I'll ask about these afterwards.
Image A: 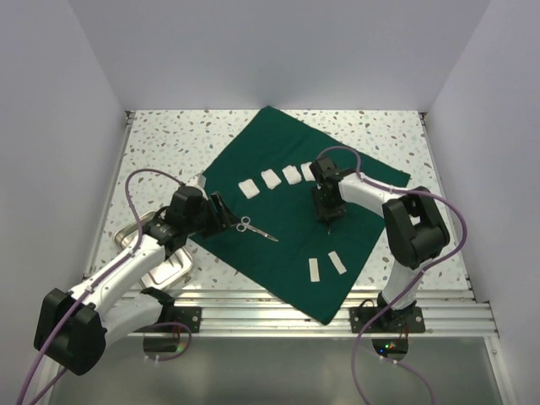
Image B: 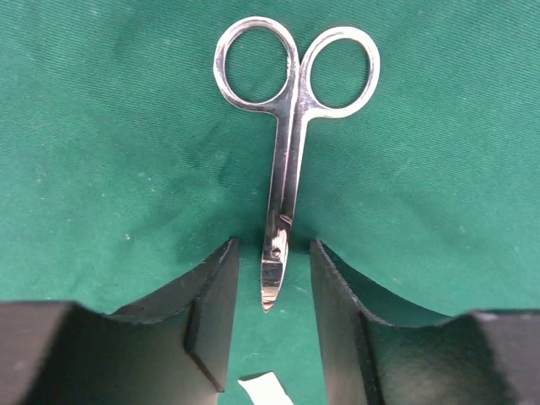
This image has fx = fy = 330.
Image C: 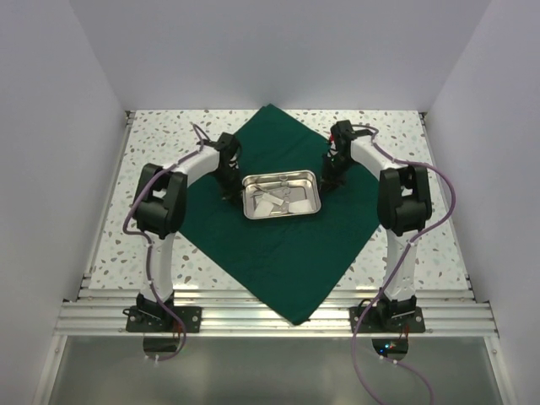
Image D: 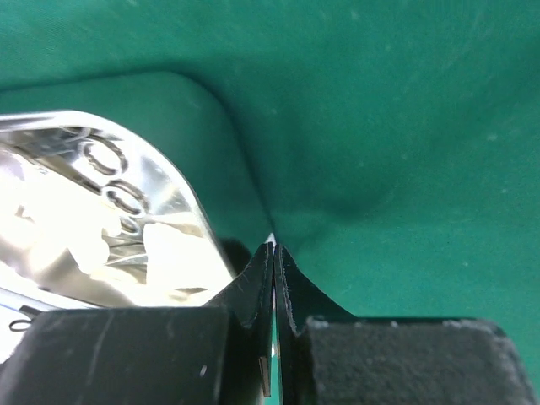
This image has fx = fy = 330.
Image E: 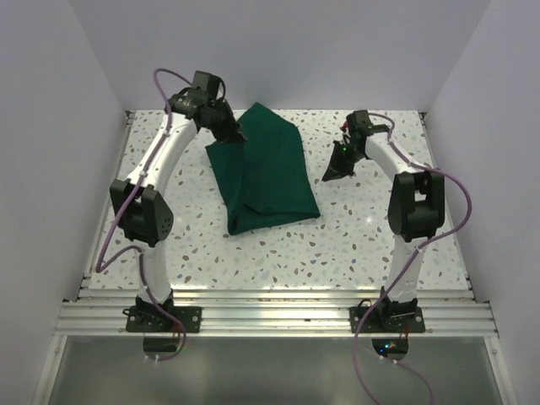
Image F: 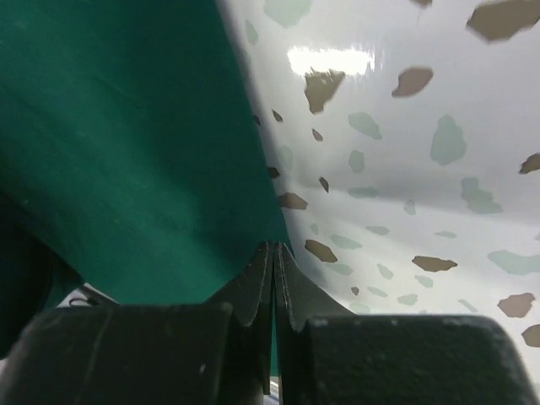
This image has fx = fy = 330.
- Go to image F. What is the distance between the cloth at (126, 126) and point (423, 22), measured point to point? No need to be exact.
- approx. 0.12 metres
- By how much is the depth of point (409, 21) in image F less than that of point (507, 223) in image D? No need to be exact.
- 0.03 metres
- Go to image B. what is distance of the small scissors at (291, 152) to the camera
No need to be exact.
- approx. 0.12 metres
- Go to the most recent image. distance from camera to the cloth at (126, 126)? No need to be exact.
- approx. 0.15 metres
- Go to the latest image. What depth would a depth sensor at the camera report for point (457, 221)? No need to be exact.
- approx. 0.14 metres
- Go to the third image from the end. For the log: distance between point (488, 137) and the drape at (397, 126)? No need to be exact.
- approx. 0.03 metres
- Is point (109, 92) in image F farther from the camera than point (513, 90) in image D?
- yes
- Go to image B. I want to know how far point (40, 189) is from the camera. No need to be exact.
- approx. 0.13 metres
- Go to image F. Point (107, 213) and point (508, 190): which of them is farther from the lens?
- point (107, 213)
